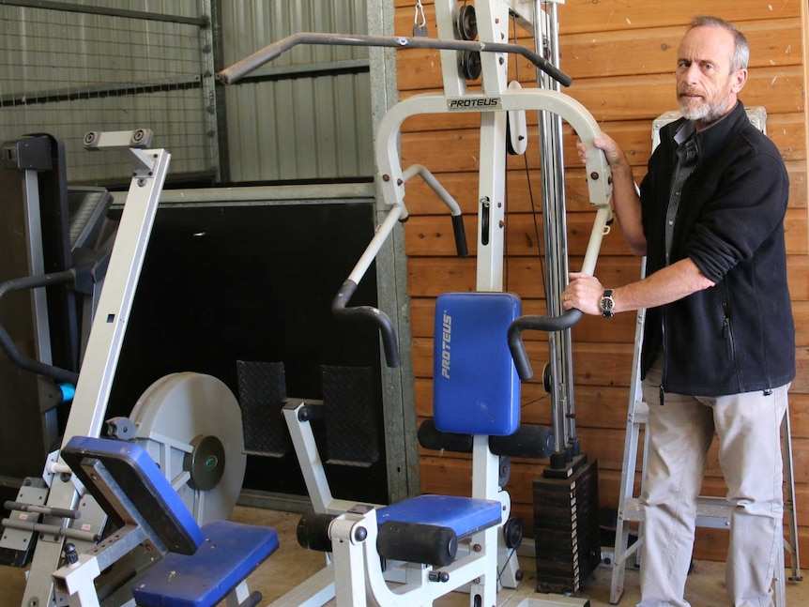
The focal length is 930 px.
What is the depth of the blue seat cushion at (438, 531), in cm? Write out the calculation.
Edge pixels: (377, 521), (501, 521)
Real span ≈ 33.3 cm
Span in pixels = 501 − 377 = 124 px
Distance = focal length × real span / span in pixels = 930 × 33.3 / 124 = 249.7 cm
